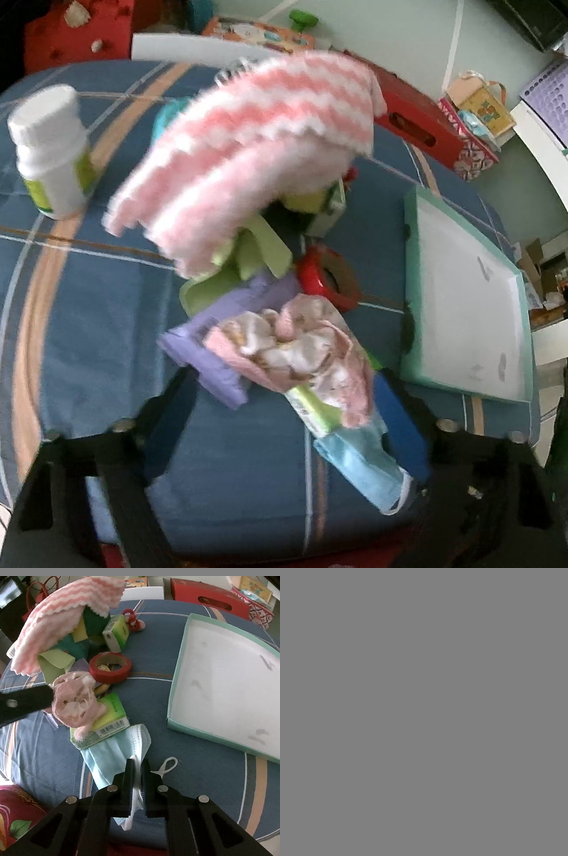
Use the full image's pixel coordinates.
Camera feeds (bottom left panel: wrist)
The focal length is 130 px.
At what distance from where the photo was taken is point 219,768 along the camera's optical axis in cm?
12.2

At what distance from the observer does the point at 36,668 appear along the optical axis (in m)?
0.131

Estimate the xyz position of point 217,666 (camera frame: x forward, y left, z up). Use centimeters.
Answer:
(16.9, -11.9, 7.9)

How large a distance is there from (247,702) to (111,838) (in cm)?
25.5

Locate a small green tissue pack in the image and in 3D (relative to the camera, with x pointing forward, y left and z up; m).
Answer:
(116, 633), at (0.170, 0.033, 0.125)

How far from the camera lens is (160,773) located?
13.0 cm

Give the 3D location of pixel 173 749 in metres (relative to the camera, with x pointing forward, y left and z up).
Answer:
(0.138, -0.037, -0.037)

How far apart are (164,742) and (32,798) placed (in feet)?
0.733

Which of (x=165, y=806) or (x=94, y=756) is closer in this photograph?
(x=165, y=806)

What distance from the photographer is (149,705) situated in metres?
0.161

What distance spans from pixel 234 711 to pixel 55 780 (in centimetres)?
25.9

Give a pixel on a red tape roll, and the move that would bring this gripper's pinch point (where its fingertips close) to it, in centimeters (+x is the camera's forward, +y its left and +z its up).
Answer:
(110, 666), offset (6.6, 4.1, 12.4)

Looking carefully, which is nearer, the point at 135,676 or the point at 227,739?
the point at 227,739

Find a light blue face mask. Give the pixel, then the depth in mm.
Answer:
(111,755), 123 mm

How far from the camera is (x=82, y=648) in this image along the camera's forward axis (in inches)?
7.37

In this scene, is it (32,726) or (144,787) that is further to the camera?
(32,726)

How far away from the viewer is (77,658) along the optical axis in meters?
0.191

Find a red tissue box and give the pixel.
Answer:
[208,598]

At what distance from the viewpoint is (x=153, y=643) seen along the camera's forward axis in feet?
0.666

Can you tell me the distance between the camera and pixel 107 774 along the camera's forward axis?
0.381 feet

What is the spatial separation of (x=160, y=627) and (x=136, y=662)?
0.363 feet

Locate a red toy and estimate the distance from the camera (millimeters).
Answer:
(133, 621), 191 millimeters
